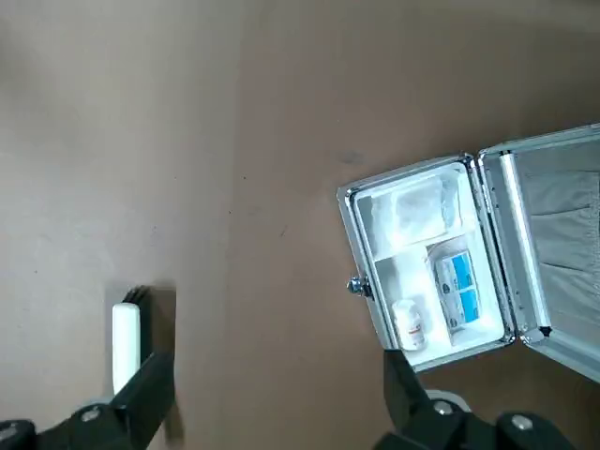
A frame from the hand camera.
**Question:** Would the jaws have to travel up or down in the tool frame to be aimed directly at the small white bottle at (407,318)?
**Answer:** Down

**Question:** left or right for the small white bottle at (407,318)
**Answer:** Right

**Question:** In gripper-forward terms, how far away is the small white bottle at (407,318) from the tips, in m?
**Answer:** 0.299 metres

